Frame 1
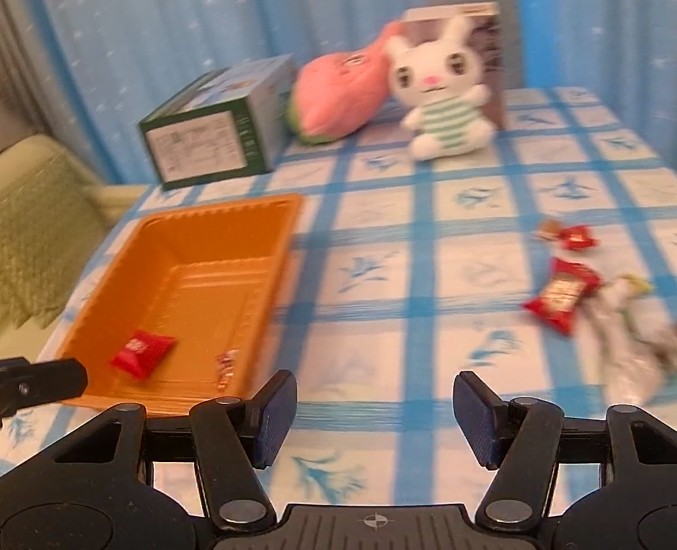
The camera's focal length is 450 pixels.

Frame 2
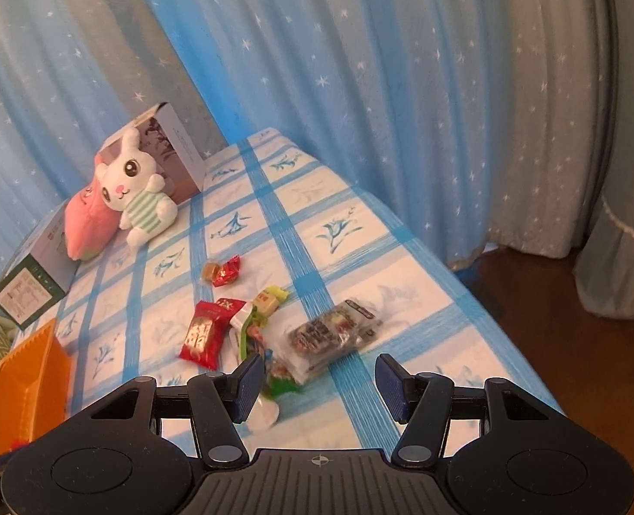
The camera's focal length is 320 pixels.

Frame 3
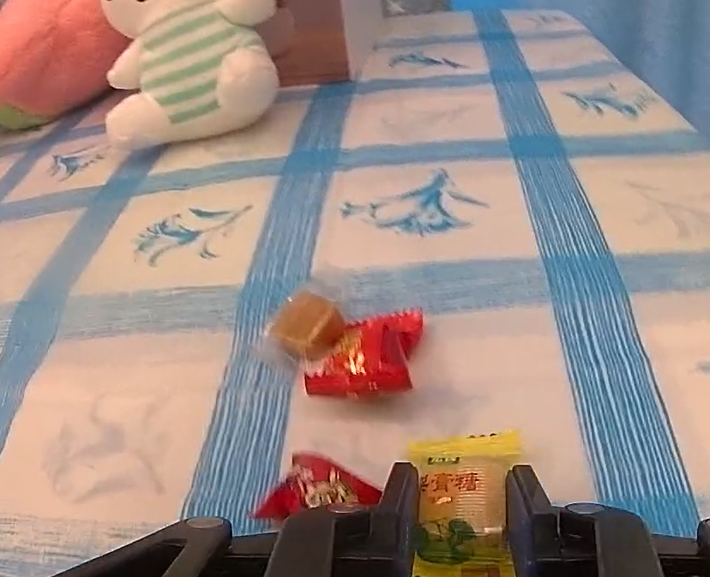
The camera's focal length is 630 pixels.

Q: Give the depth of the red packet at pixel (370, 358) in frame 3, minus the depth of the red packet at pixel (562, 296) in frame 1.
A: -5.6 in.
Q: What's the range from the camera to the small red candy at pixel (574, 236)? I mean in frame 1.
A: 15.8 in.
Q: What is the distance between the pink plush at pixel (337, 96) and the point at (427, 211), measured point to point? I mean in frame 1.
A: 10.1 in.
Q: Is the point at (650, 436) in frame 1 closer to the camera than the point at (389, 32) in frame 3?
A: Yes.
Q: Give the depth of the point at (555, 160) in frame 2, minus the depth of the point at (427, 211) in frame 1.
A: 11.5 in.
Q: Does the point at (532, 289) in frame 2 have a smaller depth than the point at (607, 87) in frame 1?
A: No.
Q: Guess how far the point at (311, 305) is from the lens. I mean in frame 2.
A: 12.1 in.
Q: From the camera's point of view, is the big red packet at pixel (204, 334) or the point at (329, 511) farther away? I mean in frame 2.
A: The big red packet at pixel (204, 334).
